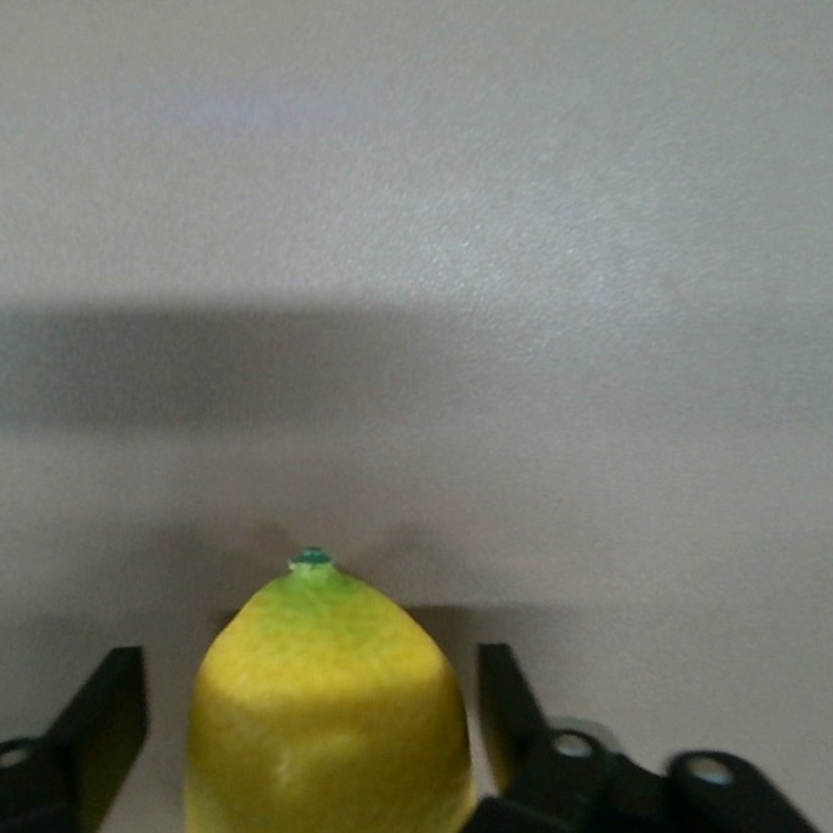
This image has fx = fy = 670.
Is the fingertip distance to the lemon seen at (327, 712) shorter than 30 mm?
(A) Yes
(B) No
B
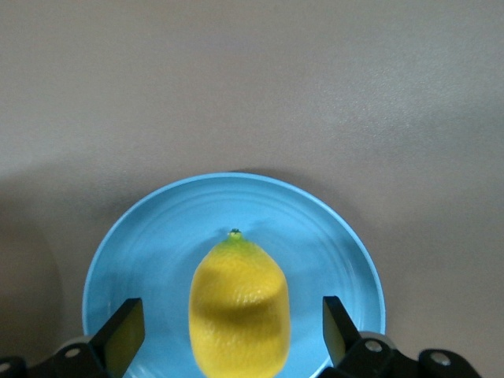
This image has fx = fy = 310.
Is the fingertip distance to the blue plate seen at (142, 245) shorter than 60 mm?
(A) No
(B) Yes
A
